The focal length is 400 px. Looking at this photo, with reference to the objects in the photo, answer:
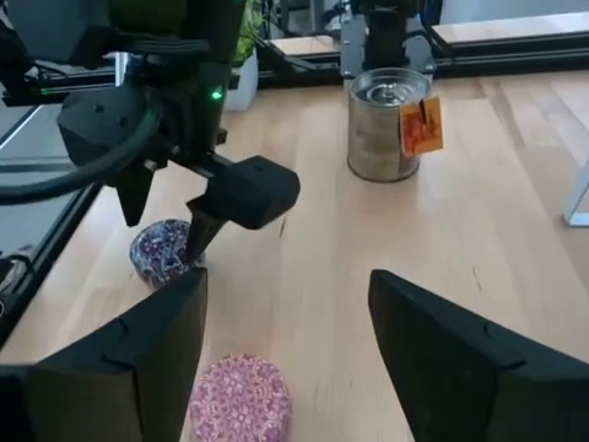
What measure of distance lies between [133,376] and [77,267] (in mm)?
371

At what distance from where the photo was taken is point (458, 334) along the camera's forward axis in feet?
0.235

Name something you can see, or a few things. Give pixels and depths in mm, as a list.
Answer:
- pink tin [237,397]: 238 mm

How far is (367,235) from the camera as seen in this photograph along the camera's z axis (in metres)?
0.376

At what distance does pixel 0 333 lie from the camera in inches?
12.43

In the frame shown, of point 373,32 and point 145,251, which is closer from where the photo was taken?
point 145,251

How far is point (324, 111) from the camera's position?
0.535m

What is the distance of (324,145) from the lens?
48.1 centimetres

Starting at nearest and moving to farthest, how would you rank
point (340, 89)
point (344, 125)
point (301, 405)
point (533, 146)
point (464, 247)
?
point (301, 405) < point (464, 247) < point (533, 146) < point (344, 125) < point (340, 89)

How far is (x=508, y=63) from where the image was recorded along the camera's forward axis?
0.547 meters

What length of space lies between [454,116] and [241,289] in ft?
1.116

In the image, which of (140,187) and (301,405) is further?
(140,187)

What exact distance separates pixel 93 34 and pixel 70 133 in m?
0.064

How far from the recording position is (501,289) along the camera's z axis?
1.066 feet

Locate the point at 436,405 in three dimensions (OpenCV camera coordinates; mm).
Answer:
(27, 35, 78)

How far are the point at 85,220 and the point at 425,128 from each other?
36.3cm

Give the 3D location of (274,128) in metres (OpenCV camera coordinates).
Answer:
(-0.027, -0.120, 0.518)

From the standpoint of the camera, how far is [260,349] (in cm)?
30.1
